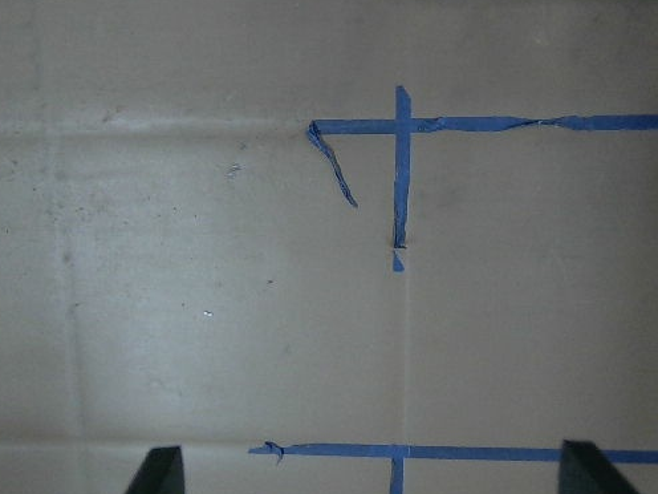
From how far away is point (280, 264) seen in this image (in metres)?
0.448

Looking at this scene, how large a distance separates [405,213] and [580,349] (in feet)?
0.529

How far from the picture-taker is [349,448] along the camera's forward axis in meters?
0.473

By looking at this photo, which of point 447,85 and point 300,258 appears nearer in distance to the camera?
point 447,85

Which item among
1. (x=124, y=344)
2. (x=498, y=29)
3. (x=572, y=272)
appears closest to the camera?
(x=498, y=29)

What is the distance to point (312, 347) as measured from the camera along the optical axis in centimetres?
45.9

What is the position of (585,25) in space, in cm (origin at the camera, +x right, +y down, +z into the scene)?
(16.8, -14.5, 40.4)

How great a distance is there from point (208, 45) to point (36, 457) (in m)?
0.347

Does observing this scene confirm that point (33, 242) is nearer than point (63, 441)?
Yes

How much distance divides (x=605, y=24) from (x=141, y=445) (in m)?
0.452

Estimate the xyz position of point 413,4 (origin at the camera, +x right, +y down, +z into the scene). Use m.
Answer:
(0.056, -0.161, 0.407)

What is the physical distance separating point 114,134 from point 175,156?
0.046m

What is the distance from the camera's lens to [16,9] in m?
0.422

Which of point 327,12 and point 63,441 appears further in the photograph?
point 63,441

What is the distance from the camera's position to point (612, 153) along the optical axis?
1.374 ft

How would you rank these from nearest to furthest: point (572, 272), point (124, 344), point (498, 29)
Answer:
point (498, 29)
point (572, 272)
point (124, 344)

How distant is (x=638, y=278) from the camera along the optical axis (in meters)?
0.435

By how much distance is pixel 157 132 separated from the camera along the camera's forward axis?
433mm

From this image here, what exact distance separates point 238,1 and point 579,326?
1.077ft

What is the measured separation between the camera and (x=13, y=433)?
487mm

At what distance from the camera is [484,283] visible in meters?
0.442

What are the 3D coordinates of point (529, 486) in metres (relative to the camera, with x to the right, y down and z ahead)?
(0.152, 0.181, 0.470)

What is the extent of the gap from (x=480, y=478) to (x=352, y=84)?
30.7 centimetres
